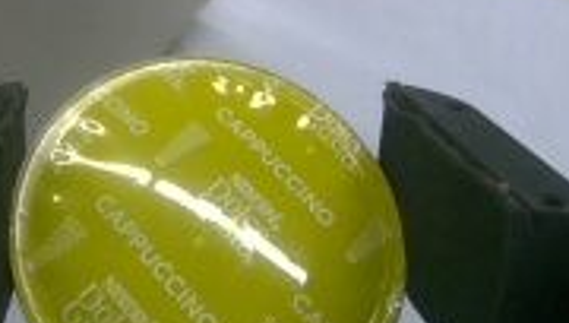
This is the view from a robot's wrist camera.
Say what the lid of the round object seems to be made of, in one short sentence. It seems to be made of shiny foil.
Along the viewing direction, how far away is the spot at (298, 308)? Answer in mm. 90 mm
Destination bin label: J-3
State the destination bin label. Bin J-3
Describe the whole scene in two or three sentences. A round, yellow-green Nescafé Dolce Gusto cappuccino capsule sits between two dark gripper fingers. Its shiny lid has pale printed text and glass drawings, with bright reflections across it. The background is a plain, blurry mix of white and grey.
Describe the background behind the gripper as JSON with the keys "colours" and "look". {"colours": ["white", "grey"], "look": "plain and blurry"}
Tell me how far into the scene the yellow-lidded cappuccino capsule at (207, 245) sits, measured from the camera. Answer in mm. 89 mm
